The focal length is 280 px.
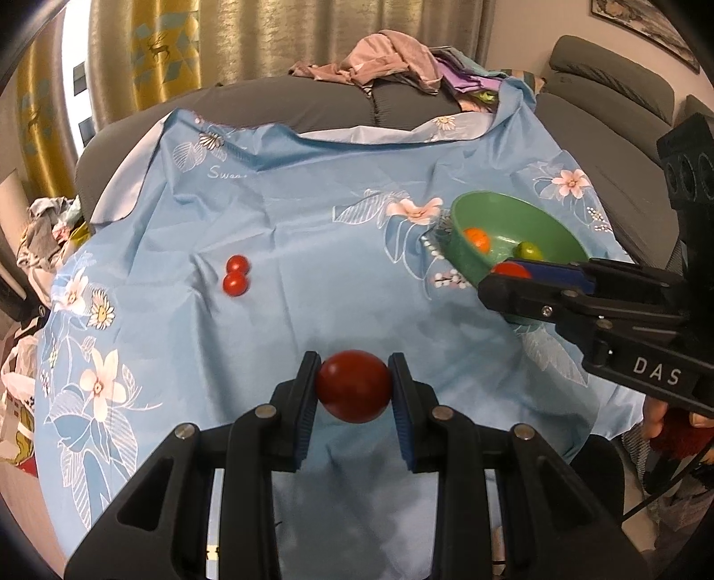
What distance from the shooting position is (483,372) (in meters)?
0.219

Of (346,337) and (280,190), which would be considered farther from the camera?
(280,190)

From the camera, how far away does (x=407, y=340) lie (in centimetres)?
26.7

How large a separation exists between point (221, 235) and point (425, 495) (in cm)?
36.4

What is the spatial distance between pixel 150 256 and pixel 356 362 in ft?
1.151

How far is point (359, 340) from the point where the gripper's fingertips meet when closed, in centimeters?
13.7

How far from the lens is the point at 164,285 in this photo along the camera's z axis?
261 mm

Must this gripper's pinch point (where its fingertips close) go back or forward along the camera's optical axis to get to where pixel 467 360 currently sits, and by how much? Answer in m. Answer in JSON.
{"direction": "forward", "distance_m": 0.102}

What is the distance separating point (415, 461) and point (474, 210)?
35.9 cm

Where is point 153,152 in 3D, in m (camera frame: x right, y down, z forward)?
(-0.420, -0.285, 0.388)

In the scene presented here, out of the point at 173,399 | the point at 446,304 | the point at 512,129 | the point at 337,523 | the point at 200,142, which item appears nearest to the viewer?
the point at 337,523

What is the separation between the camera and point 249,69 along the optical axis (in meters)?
0.671

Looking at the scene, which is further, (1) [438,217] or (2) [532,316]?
(1) [438,217]

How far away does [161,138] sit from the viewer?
38.1 centimetres

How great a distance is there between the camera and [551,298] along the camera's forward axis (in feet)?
0.307

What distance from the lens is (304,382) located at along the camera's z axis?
0.093 meters

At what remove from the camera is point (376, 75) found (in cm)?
51.4

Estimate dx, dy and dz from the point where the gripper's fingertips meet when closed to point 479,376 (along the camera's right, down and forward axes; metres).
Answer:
(0.108, 0.040, 0.087)

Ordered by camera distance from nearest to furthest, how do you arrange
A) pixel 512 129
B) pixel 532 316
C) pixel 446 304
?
pixel 532 316 < pixel 446 304 < pixel 512 129

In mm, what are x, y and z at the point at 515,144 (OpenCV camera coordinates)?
(462, -432, 619)

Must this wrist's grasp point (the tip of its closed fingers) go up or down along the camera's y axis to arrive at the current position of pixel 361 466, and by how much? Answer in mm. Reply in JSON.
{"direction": "down", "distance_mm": 87}

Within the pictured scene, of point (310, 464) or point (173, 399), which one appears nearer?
point (310, 464)

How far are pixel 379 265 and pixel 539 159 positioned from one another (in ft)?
2.201

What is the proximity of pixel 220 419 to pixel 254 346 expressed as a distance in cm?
8.9

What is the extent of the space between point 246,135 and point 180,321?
0.397 meters

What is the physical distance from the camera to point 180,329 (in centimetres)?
23.7

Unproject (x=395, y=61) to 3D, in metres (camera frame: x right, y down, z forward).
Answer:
(0.093, -0.570, 0.493)
